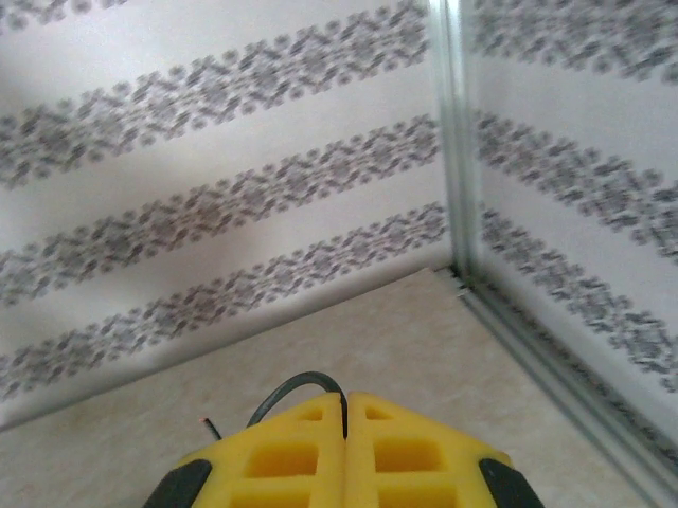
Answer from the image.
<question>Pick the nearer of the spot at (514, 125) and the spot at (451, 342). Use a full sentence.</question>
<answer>Of the spot at (514, 125) and the spot at (451, 342), the shallower in depth is the spot at (514, 125).</answer>
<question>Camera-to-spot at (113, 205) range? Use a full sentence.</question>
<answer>The camera is separated from the spot at (113, 205) by 19.5 inches.</answer>
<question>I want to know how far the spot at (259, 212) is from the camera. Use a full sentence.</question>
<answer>In camera coordinates, the spot at (259, 212) has a depth of 21.8 inches.</answer>
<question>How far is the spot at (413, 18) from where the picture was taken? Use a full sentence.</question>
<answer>In camera coordinates, the spot at (413, 18) has a depth of 19.1 inches.</answer>
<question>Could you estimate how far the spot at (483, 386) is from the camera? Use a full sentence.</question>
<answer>Relative to the camera, the spot at (483, 386) sits at a depth of 18.6 inches.</answer>
